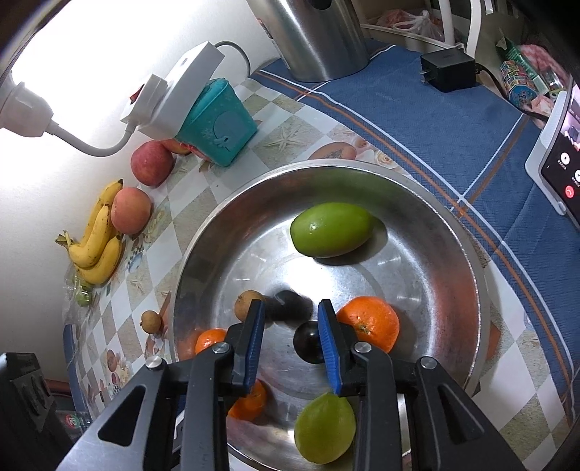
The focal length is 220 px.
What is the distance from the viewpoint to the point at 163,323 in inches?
8.43

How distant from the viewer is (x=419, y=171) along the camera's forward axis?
149 mm

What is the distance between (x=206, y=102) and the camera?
0.558 feet

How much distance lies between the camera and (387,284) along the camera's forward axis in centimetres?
13.8

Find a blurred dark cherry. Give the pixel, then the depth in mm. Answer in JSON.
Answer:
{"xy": [307, 343], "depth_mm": 126}

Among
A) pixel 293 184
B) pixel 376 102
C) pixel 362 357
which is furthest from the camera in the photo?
pixel 376 102

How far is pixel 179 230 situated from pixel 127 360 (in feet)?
0.699

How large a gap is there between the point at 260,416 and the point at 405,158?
24.1cm

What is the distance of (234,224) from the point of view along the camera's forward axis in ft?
0.601

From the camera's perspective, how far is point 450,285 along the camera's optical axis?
10.6cm

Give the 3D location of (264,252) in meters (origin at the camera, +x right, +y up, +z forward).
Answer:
(-0.021, -0.003, 0.184)

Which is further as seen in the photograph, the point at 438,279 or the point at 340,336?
the point at 438,279

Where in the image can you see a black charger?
(448, 71)

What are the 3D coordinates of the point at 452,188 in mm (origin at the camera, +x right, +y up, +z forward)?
(127, 47, 134)

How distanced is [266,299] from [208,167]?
0.625ft

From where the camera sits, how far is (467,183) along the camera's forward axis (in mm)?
129

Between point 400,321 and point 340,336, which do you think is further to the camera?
point 400,321

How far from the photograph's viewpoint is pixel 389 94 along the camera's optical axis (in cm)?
18.3

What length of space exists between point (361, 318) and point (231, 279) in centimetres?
11.9

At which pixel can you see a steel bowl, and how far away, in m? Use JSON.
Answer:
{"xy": [453, 232], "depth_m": 0.100}

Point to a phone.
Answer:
[558,159]
